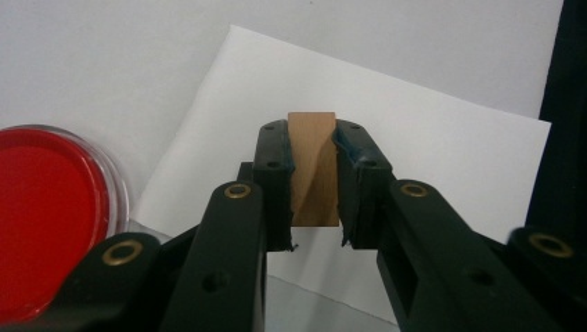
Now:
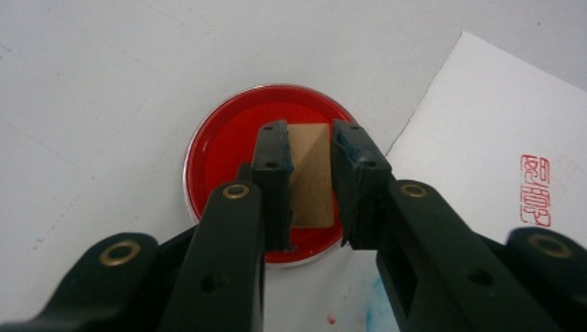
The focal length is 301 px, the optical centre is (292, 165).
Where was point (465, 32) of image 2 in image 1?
[235, 25]
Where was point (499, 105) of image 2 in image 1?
[271, 99]
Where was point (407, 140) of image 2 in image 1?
[173, 157]
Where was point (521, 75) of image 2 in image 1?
[294, 61]
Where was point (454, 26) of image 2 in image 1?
[223, 21]
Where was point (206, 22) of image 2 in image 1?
out of view
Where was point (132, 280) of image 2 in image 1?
on the gripper
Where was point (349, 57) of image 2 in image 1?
[111, 78]
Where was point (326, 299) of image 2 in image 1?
out of view
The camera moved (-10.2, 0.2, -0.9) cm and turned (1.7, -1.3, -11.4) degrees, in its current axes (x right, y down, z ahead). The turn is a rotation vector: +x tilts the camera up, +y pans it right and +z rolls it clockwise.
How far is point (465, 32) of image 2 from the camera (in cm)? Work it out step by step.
Same point in image 1: (235, 25)
Lens distortion: small
With the camera's turn undone = (235, 25) rotated by (-1.7, 1.3, 11.4) degrees = (270, 28)
Disparity in x = 270 - 465 = -195 px
Pixels from centre = 270 - 292 = -22 px
Depth = (focal length · move right - pixels from centre · move ahead) / disparity = (301 · (-10.2) - (-22) · (-0.9)) / (-195) = (-3070.2 - 19.8) / (-195) = -3090 / (-195) = 15.8 cm
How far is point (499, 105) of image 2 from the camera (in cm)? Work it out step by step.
Same point in image 1: (271, 99)
Lens distortion: small
With the camera's turn undone = (271, 99) rotated by (-1.7, 1.3, 11.4) degrees = (290, 106)
Disparity in x = 290 - 499 = -209 px
Pixels from centre = 290 - 292 = -2 px
Depth = (focal length · move right - pixels from centre · move ahead) / disparity = (301 · (-10.2) - (-2) · (-0.9)) / (-209) = (-3070.2 - 1.8) / (-209) = -3072 / (-209) = 14.7 cm
